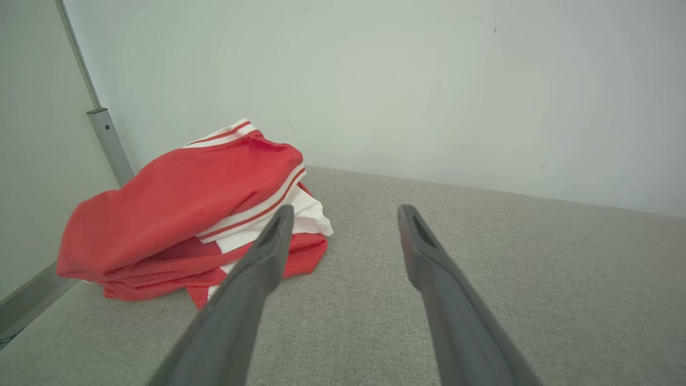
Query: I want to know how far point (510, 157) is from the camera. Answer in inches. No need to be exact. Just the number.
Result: 22
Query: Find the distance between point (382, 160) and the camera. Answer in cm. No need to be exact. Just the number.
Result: 61
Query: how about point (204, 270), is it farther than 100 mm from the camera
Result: yep
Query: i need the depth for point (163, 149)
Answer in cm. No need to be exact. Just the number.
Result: 70
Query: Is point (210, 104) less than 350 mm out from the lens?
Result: nope
